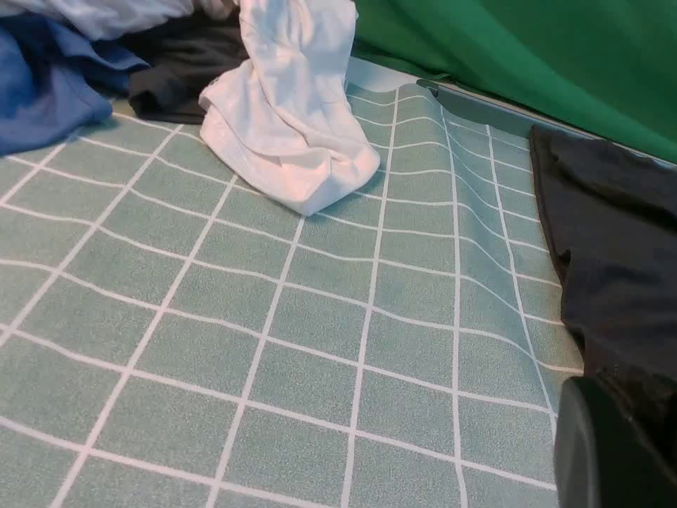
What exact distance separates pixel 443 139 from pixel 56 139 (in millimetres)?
282

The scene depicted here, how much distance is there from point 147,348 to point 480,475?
5.99 inches

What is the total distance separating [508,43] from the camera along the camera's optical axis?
0.63 meters

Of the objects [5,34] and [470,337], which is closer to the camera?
[470,337]

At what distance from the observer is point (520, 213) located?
468 mm

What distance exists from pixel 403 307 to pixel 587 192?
257mm

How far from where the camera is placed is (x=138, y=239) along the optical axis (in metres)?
0.33

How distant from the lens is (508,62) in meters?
0.63

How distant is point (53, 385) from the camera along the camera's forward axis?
0.25 meters

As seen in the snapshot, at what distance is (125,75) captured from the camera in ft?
1.45

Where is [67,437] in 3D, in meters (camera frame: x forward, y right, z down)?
(0.235, -0.097, 0.066)

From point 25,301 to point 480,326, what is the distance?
0.731ft

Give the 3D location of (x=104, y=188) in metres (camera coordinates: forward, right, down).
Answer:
(0.355, -0.127, -0.035)

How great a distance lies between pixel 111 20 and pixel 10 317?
0.843ft

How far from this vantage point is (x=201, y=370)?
0.27 metres

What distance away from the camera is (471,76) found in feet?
2.12

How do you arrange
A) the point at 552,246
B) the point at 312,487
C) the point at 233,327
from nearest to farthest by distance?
1. the point at 312,487
2. the point at 233,327
3. the point at 552,246

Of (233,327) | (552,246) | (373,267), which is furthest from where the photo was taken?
(552,246)

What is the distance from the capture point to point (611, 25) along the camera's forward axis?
60.6 centimetres

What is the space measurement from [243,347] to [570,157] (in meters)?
0.39

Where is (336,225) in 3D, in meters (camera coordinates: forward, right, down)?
(0.387, -0.001, -0.017)

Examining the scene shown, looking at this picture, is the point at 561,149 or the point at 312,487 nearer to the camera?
the point at 312,487

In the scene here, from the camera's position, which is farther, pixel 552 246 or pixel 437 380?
pixel 552 246
